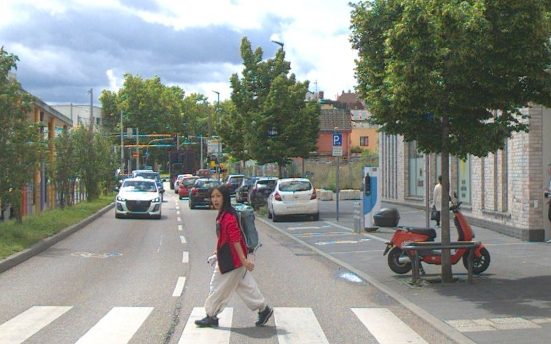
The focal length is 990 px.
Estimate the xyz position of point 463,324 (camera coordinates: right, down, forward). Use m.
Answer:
(2.08, 1.61, 10.78)

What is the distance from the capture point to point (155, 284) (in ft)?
50.7

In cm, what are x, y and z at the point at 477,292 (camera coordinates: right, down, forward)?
(283, 161, 1369)

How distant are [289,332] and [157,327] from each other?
4.86ft

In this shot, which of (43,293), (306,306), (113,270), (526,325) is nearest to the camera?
(526,325)

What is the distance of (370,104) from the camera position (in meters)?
16.2

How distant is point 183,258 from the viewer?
2075 cm

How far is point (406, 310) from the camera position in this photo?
1229cm

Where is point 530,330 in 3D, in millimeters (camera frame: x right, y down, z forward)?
(2629, 1564, 10022)

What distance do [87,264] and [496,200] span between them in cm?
1257

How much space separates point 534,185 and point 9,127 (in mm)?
12085

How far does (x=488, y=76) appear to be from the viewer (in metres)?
15.4

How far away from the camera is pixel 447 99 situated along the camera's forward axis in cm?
1451

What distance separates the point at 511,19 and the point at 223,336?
6.34 metres

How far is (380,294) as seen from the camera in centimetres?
1414

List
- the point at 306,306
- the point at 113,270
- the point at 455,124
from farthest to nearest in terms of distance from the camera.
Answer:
the point at 113,270
the point at 455,124
the point at 306,306

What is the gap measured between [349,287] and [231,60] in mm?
29396

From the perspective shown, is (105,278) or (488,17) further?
(105,278)

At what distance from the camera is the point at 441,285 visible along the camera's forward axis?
14.6 metres

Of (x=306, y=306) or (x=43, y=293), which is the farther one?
(x=43, y=293)

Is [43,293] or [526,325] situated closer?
[526,325]

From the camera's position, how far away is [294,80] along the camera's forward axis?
136ft

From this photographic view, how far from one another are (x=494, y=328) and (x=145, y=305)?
4.70 metres
